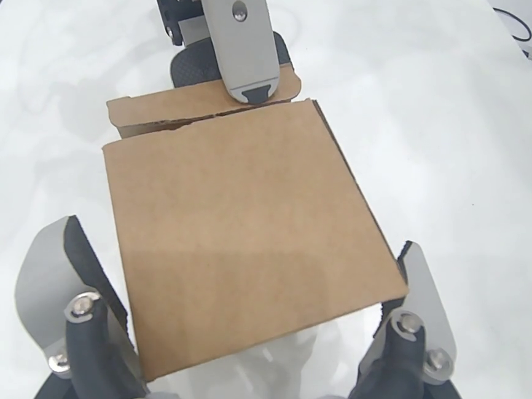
The carton at [240, 219]: how wide? Answer in centimeters. Answer: 8.4
